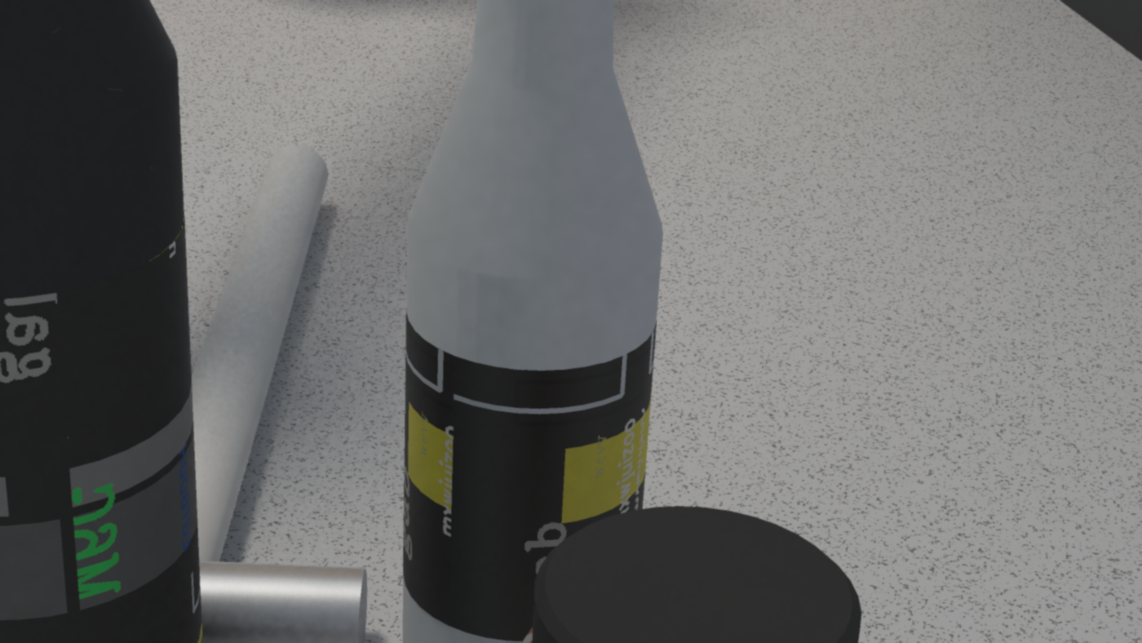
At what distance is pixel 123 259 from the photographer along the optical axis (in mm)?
409

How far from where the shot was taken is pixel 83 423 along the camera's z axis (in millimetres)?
417

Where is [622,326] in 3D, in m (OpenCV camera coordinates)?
(0.012, 0.001, 0.460)

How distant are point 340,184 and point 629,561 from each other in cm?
47.6

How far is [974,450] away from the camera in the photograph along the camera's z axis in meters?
0.66

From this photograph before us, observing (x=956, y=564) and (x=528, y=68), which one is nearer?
(x=528, y=68)

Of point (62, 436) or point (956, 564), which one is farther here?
point (956, 564)

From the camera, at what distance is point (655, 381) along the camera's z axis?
0.70m

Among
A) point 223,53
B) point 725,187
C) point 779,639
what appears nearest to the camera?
point 779,639

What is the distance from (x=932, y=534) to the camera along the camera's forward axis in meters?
0.62

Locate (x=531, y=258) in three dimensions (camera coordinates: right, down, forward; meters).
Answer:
(-0.009, -0.014, 0.445)

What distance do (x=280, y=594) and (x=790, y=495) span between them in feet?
0.59

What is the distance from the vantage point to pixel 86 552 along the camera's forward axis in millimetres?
430

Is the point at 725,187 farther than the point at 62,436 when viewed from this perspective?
Yes

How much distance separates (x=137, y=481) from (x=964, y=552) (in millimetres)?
278

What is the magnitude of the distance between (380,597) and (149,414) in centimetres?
15.8

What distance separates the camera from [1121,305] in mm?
768

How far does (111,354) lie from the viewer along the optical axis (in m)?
0.41

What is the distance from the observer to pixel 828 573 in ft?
1.26

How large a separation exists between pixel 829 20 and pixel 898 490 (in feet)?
1.56

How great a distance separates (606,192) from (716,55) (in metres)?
0.57

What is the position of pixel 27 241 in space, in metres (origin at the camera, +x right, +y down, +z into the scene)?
(-0.107, -0.016, 0.394)

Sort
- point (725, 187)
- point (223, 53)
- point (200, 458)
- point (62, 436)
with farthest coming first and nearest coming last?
point (223, 53)
point (725, 187)
point (200, 458)
point (62, 436)
